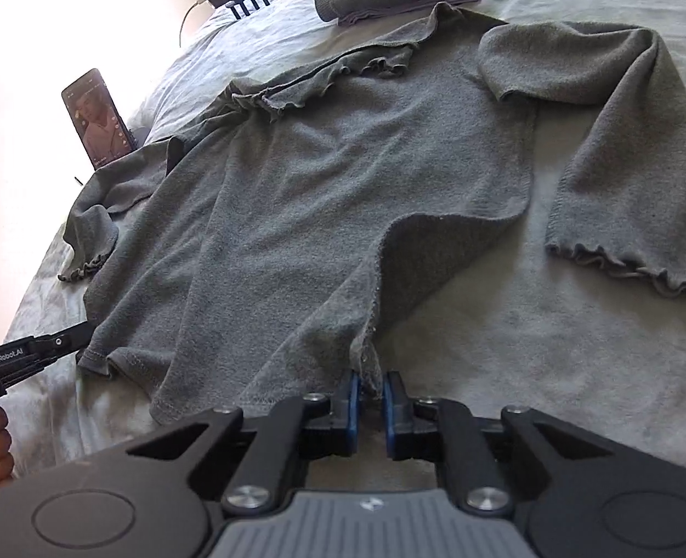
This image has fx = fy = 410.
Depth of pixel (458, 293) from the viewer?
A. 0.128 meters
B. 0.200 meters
B
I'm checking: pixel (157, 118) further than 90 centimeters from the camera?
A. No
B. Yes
A
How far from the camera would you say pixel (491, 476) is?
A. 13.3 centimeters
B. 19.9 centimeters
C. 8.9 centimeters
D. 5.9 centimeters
D
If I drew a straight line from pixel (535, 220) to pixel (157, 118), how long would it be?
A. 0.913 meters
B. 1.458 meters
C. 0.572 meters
C
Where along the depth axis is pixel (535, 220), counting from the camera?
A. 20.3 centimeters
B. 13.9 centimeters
A
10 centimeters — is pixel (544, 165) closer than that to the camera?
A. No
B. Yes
A
